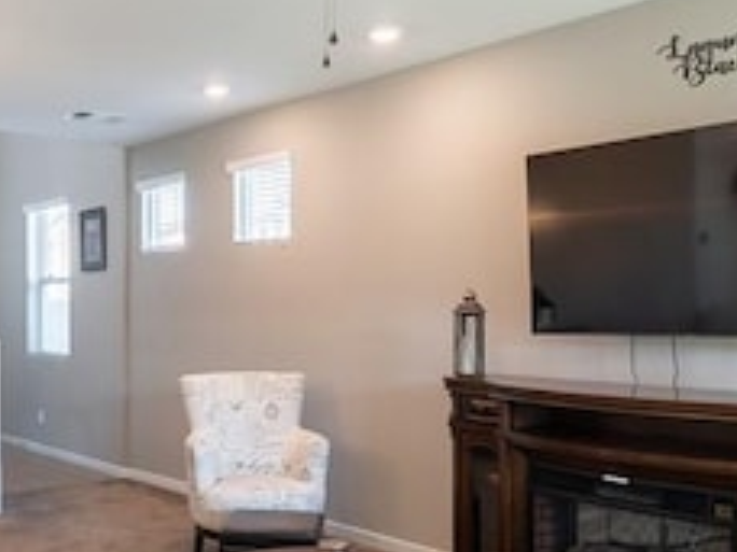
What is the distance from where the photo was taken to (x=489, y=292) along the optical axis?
462 centimetres

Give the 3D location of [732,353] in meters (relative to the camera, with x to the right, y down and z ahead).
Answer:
(1.41, 0.32, 3.83)

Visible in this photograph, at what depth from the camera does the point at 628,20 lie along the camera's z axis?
4.17m

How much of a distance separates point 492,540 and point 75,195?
16.8 ft

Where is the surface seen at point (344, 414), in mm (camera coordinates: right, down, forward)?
(-171, 823, 5259)

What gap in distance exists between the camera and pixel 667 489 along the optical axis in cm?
346

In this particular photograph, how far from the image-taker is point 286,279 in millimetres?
5657

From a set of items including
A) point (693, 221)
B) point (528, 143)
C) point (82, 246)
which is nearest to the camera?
point (693, 221)

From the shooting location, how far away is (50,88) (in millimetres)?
5057

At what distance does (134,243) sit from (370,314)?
257cm

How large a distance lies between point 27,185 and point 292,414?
4.50 metres

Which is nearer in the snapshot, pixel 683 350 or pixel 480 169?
pixel 683 350

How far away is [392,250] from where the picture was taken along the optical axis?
506cm

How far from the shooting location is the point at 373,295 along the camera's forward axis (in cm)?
516

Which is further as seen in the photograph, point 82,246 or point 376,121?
point 82,246

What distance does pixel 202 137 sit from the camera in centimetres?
630

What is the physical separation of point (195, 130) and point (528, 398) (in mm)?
3529

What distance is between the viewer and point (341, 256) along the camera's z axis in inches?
210

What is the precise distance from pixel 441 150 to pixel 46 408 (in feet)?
15.8

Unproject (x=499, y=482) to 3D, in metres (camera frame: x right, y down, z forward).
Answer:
(0.53, 0.89, 3.93)

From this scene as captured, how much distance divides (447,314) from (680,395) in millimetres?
1529

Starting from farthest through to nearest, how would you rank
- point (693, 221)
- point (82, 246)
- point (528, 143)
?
point (82, 246) > point (528, 143) > point (693, 221)
